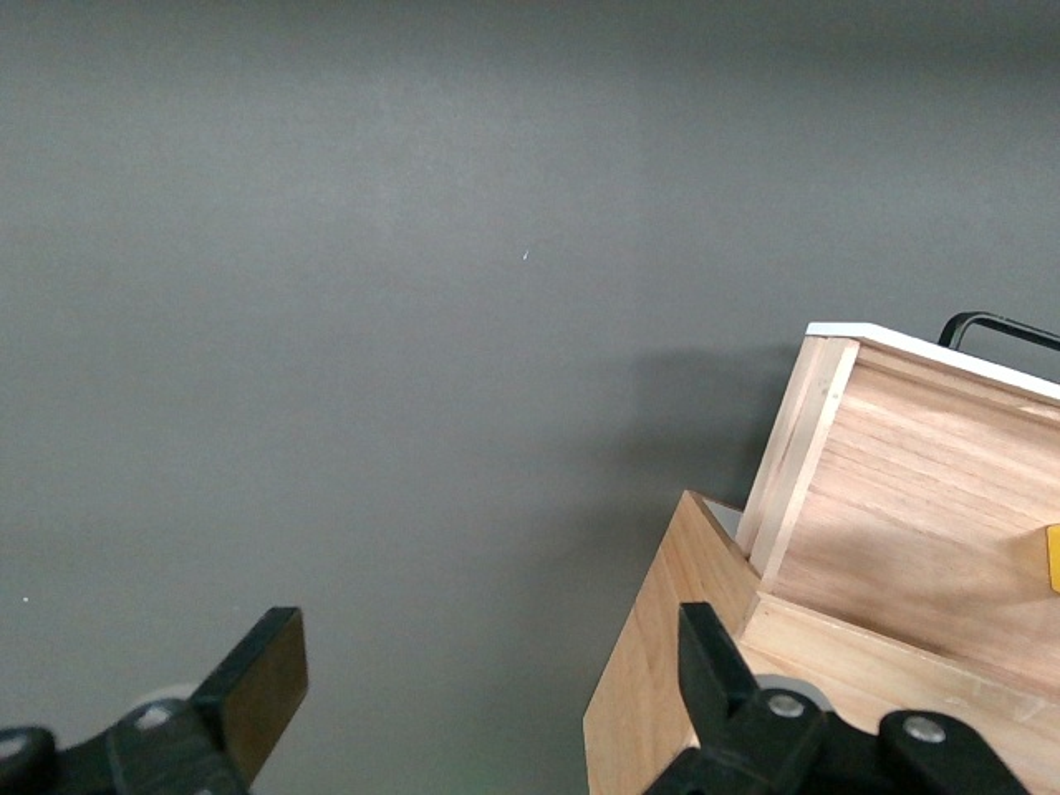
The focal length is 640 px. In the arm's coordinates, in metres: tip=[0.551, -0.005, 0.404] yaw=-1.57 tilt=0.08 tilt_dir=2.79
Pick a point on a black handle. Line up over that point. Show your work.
Black handle: pixel (958, 323)
Going straight down, the gripper lands at: (536, 399)
Gap right in the image ≈ 0.285 m
Gap up in the image ≈ 0.067 m
Image right, in the arm's axes = (cos(yaw), sin(yaw)) = (cos(-1.57), sin(-1.57)) = (0.001, -1.000)
Image up, in the arm's axes = (-sin(yaw), cos(yaw)) = (1.000, 0.001)
Move = gap right × image right + gap up × image up = 0.285 × (0.001, -1.000) + 0.067 × (1.000, 0.001) = (0.067, -0.285) m
Target = tip + move = (0.551, -0.005) + (0.067, -0.285) = (0.618, -0.290) m
Length of the move = √(0.067² + (-0.285)²) = 0.293 m
Lined up already (within 0.02 m)? 0.293 ≥ 0.02, so no
